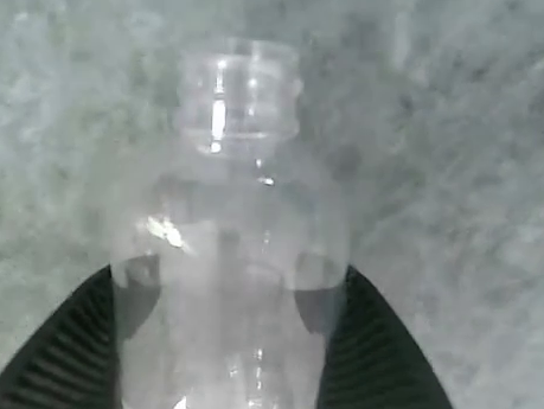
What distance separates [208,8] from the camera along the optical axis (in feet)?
0.33

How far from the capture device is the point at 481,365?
143mm

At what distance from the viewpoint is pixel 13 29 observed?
10.6 centimetres

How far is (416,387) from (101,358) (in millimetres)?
54

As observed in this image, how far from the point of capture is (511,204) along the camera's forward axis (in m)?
0.12

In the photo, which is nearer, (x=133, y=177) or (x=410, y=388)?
(x=410, y=388)

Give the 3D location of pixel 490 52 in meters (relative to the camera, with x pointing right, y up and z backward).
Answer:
(0.040, 0.028, -0.100)

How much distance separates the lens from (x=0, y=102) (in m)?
0.12

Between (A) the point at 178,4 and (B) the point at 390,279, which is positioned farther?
(B) the point at 390,279

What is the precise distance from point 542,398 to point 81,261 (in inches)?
5.00

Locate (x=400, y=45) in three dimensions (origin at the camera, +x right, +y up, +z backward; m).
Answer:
(0.024, 0.030, -0.101)

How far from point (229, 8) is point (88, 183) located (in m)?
0.05

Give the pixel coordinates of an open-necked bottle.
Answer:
[235,195]

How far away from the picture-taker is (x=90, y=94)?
0.11 m

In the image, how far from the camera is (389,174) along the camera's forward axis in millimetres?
115

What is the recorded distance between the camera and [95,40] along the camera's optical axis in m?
0.11

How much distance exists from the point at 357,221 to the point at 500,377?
0.06m

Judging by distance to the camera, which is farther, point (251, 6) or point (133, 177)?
point (133, 177)
